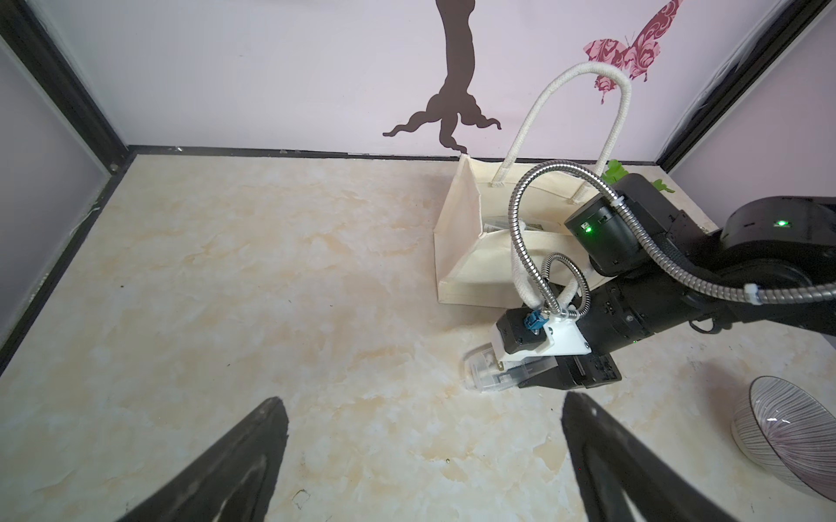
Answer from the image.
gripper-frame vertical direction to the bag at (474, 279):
down
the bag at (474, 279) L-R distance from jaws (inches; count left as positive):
-2.7
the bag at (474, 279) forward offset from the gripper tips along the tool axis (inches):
10.0
